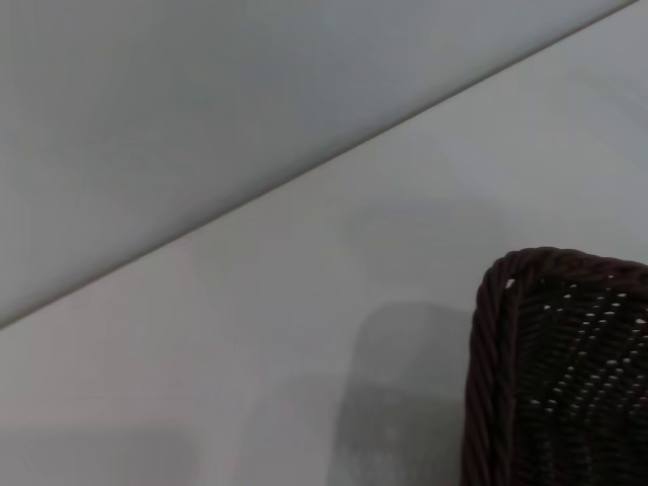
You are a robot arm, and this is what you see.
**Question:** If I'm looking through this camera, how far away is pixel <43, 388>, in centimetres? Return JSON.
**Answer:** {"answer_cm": 31.4}

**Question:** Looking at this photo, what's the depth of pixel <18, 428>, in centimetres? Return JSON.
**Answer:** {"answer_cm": 30.2}

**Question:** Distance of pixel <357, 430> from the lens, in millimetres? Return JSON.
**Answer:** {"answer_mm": 323}

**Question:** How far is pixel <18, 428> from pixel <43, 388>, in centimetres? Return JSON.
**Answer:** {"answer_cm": 2.2}

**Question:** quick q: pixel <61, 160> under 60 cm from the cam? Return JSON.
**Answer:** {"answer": true}

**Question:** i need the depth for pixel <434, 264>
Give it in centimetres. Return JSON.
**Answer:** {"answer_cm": 38.4}

